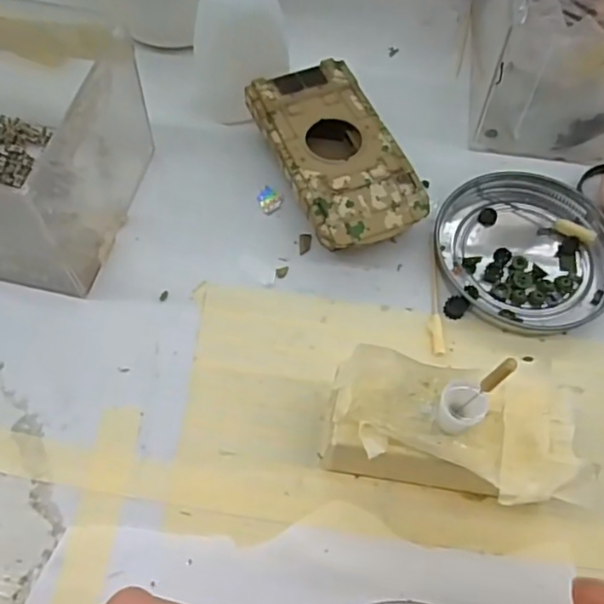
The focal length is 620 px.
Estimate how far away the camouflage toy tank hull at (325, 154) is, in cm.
28.2
